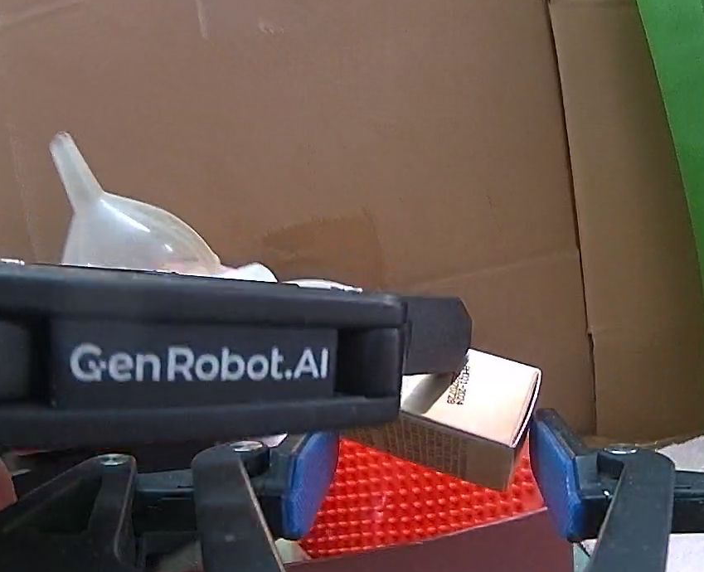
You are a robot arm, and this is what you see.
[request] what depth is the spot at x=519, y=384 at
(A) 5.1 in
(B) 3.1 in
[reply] (A) 5.1 in
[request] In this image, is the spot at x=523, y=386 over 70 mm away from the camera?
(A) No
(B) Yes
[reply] (B) Yes
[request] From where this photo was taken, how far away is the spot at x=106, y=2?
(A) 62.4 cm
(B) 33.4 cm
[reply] (B) 33.4 cm
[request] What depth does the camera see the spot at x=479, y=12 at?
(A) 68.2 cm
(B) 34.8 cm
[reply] (B) 34.8 cm
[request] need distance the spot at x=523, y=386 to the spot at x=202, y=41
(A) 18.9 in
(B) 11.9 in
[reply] (B) 11.9 in
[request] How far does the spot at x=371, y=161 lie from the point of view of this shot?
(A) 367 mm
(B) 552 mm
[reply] (A) 367 mm
